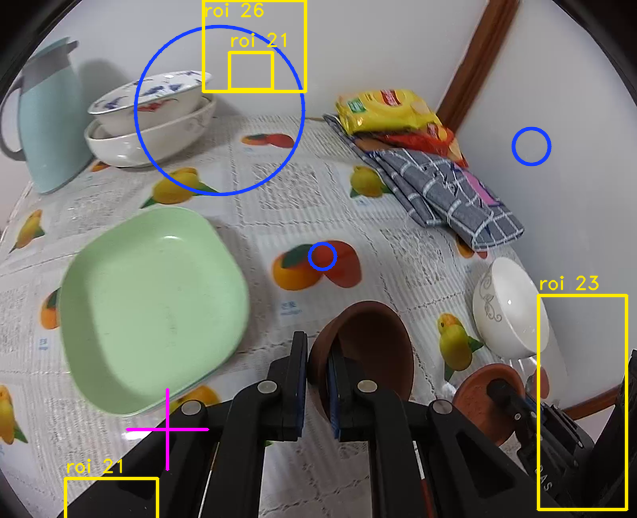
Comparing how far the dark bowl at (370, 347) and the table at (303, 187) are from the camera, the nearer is the dark bowl.
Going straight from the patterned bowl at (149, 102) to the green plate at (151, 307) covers 21.8cm.
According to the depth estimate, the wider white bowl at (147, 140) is 19.2cm from the camera.
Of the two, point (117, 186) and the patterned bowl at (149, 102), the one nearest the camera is the patterned bowl at (149, 102).
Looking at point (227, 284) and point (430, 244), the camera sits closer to point (227, 284).
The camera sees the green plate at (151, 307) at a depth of 15.2cm.
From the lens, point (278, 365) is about 9.8cm away.
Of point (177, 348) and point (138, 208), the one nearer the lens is point (177, 348).
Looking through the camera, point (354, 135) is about 38.1cm away.
